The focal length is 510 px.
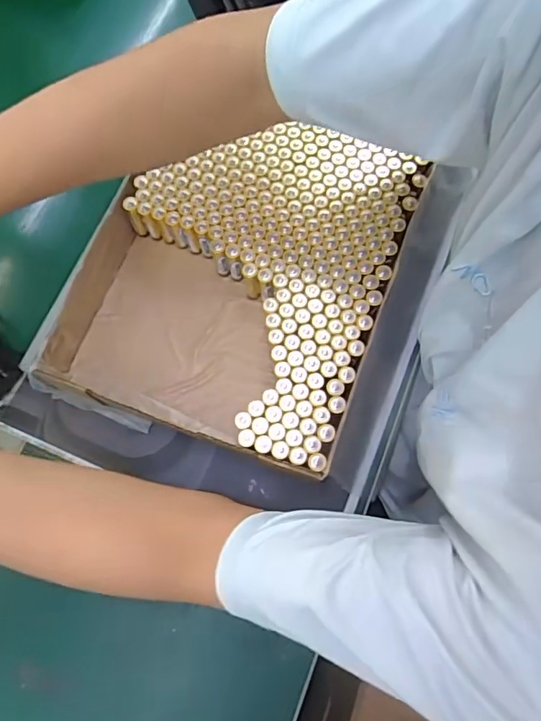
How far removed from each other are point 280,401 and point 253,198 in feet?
0.62

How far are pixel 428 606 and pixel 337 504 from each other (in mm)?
173

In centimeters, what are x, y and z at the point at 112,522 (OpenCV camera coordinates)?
(-10.7, 10.9, 34.3)

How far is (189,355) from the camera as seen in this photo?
1.541ft

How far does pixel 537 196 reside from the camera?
271mm

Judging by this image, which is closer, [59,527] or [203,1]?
[59,527]

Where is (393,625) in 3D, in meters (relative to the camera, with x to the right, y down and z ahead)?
(0.062, 0.134, 0.257)

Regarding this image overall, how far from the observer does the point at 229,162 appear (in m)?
0.47

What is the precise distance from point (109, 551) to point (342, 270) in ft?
0.92

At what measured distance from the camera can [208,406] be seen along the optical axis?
0.45 m

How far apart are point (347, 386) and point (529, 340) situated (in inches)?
6.15

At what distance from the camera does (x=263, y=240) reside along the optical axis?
44.7 cm

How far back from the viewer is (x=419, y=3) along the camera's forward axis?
27.3 cm

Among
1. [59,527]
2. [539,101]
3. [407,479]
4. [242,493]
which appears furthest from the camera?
[407,479]

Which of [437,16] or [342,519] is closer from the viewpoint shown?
[437,16]

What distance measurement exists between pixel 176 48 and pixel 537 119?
0.23m

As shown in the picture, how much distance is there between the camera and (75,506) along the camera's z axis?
0.34 meters

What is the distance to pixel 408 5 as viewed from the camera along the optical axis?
0.905ft

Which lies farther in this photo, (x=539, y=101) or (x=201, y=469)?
(x=201, y=469)

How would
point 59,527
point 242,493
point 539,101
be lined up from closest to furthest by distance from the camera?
point 539,101, point 59,527, point 242,493

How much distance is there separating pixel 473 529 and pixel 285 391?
0.596 feet

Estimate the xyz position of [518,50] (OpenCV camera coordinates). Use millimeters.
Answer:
(124, -155, 255)

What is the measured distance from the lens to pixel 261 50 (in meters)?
0.34
